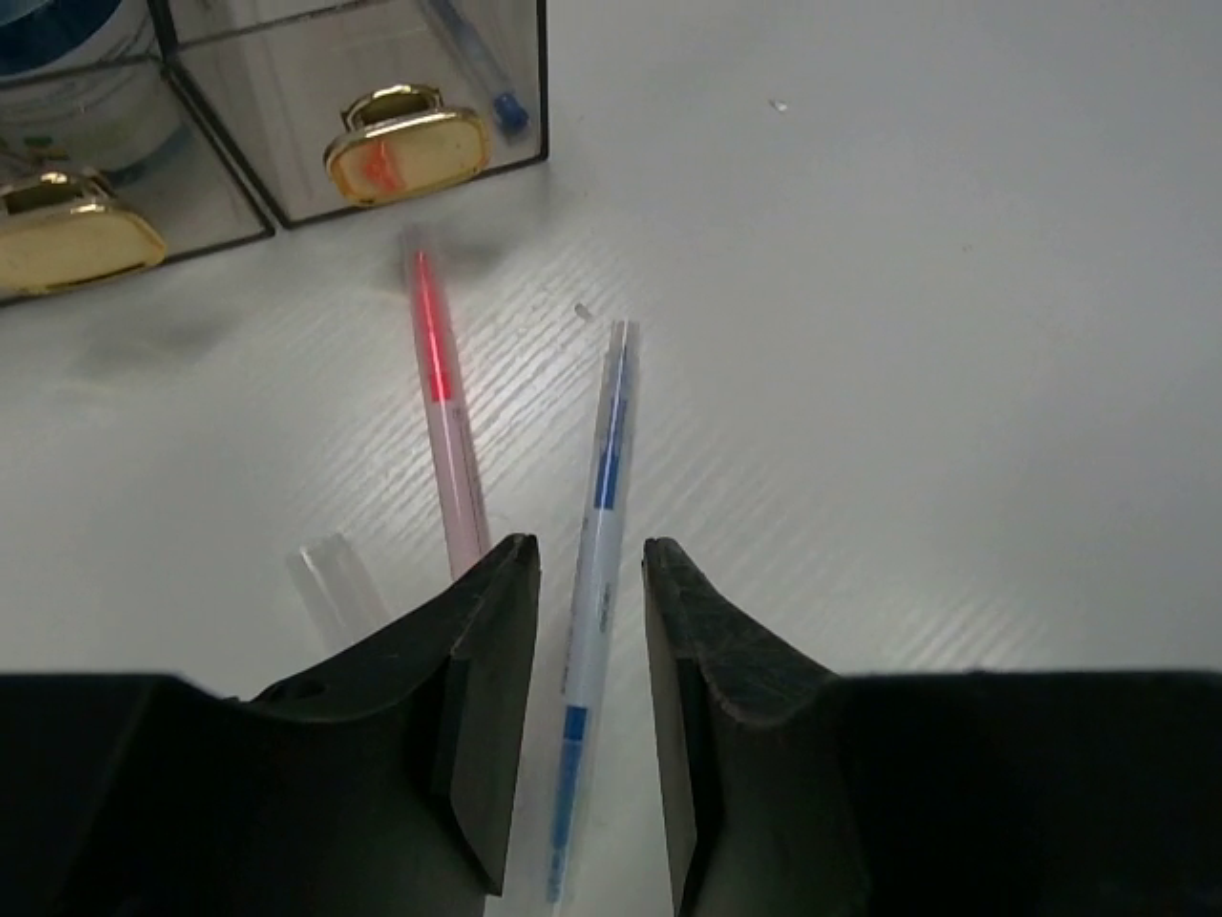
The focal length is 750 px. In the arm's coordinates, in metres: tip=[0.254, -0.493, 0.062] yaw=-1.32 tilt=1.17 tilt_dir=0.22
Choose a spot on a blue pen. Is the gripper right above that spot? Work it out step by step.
Blue pen: at (600, 549)
Where the gripper would land: (581, 581)
Offset right in the image: about 0.005 m
Offset up in the image: about 0.009 m
Image right, in the arm's axes = (cos(yaw), sin(yaw)) = (cos(-1.32), sin(-1.32)) = (0.248, -0.969)
Image up, in the arm's axes = (-sin(yaw), cos(yaw)) = (0.969, 0.248)
Move = offset right * image right + offset up * image up = 0.005 * (0.248, -0.969) + 0.009 * (0.969, 0.248) = (0.010, -0.003) m
Target = tip + move = (0.254, -0.493) + (0.010, -0.003) = (0.264, -0.496) m
Distance to move = sqrt(0.010^2 + (-0.003)^2) = 0.010 m
Lined up (within 0.02 m)? 0.010 < 0.02, so yes
